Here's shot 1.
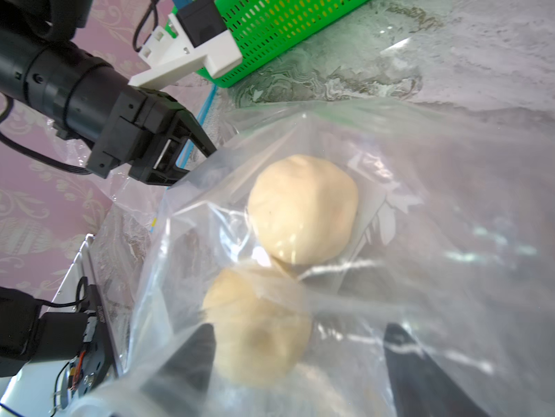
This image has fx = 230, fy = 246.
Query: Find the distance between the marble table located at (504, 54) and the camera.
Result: Around 14.4 cm.
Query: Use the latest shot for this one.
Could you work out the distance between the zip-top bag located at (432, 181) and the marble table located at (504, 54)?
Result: Around 9.4 cm.
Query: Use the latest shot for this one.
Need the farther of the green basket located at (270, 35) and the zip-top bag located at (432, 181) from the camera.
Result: The green basket.
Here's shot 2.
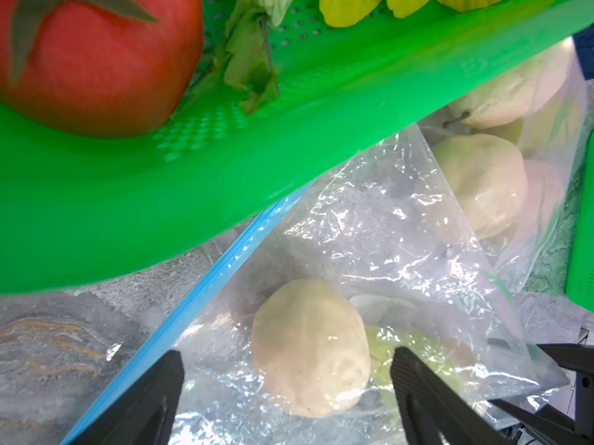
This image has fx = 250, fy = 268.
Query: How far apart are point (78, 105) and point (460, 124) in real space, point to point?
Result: Around 23.4 cm.
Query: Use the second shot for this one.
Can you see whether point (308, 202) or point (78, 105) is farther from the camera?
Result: Point (308, 202).
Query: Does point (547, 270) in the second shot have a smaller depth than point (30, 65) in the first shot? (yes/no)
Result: No.
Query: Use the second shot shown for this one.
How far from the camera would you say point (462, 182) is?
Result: Around 18.2 cm.
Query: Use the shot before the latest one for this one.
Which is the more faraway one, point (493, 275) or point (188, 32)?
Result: Point (188, 32).
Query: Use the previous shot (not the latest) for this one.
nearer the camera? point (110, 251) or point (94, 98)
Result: Point (94, 98).
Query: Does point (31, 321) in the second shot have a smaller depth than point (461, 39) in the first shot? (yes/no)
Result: Yes.
